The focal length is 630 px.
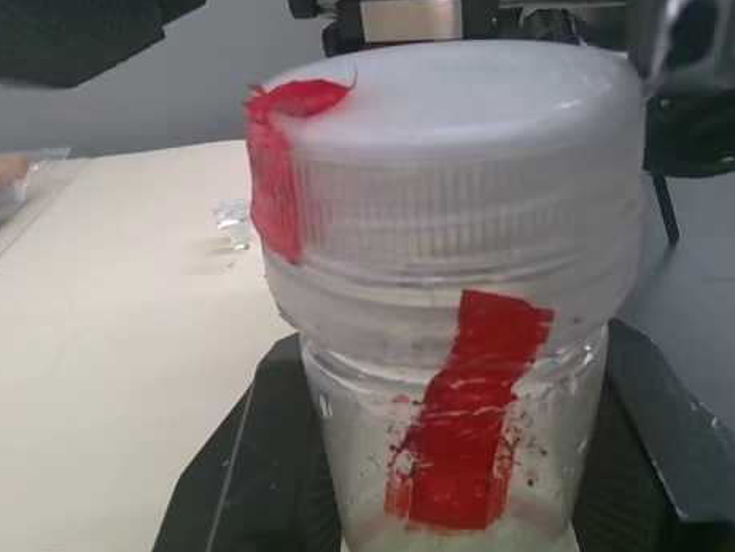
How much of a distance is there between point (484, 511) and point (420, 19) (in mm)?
80

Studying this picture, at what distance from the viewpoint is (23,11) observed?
6.9 centimetres

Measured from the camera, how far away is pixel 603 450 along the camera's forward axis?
0.065 m

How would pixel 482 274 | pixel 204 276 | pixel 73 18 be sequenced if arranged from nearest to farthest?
pixel 482 274
pixel 73 18
pixel 204 276

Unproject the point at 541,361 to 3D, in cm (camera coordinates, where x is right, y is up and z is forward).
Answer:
(1.6, -0.8, 5.7)

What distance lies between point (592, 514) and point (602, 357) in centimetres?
1.9

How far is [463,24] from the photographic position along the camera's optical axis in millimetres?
105

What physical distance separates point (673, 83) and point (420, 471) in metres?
0.043

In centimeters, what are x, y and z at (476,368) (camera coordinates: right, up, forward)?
(1.0, -0.8, 5.6)

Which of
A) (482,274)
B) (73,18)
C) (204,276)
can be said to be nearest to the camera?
(482,274)

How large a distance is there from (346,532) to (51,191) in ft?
1.865

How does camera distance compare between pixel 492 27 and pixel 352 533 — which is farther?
pixel 492 27

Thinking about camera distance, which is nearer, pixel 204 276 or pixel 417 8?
pixel 417 8

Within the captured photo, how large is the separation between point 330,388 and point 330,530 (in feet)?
0.055

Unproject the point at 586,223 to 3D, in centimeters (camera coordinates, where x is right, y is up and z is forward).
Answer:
(1.9, 0.4, 5.3)

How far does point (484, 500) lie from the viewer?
0.204 ft

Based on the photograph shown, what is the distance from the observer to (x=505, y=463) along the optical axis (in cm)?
6.0

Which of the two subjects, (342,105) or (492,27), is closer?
(342,105)

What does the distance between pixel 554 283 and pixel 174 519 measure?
4.2 centimetres

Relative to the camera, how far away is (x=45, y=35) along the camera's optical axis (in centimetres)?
7.1

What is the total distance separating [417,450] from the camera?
0.196ft

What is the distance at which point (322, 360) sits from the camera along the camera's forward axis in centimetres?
6.2

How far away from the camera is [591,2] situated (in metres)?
0.097
